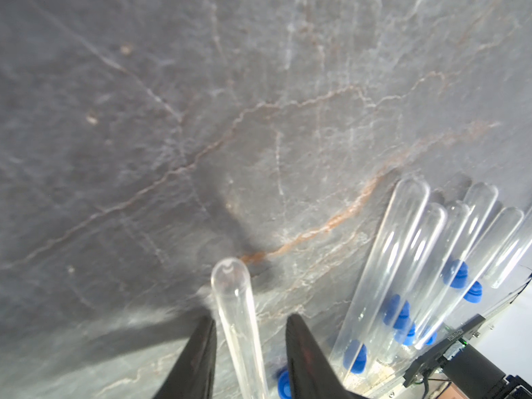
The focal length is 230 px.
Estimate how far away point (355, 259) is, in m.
0.12
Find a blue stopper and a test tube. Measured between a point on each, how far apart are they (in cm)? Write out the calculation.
Blue stopper: pixel (473, 297), depth ≈ 24.4 cm
Test tube: pixel (231, 278), depth ≈ 8.6 cm
Difference in the image plane ≈ 25.8 cm
Depth difference = 24.4 - 8.6 = 15.8 cm
Straight-line distance = sqrt(difference in the image plane^2 + depth difference^2) = sqrt(25.8^2 + 15.8^2) = 30.3 cm
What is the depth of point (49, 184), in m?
0.05
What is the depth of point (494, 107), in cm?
11.6
